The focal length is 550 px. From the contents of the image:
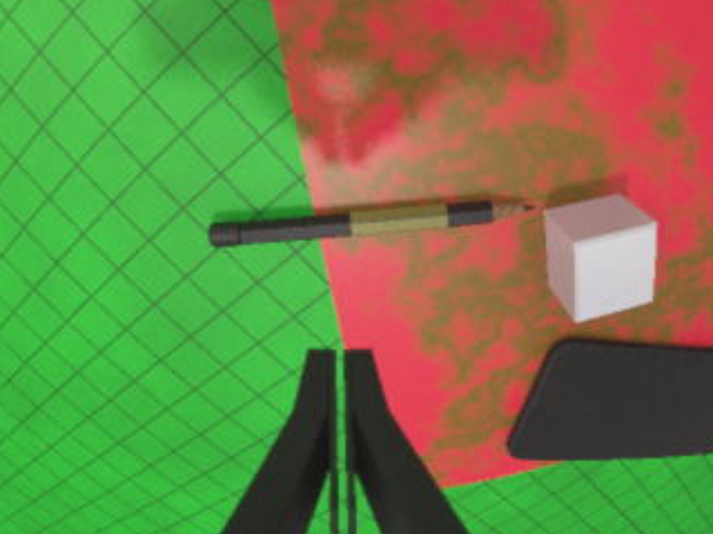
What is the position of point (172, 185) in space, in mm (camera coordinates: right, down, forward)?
(-71, -30, 203)

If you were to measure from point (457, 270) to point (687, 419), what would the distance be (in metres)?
0.172

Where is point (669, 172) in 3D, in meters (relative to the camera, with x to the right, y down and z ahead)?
(0.133, -0.036, 0.205)

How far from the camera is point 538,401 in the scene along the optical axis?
0.805 ft

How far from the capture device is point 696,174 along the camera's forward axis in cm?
20.6

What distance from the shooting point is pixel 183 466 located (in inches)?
10.76

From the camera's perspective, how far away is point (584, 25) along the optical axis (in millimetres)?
177

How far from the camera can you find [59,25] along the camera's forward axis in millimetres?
172

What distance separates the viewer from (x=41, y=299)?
226 mm

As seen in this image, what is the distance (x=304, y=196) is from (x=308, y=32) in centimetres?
6.2

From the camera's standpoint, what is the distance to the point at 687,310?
9.36 inches

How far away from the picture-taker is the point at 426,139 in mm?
196
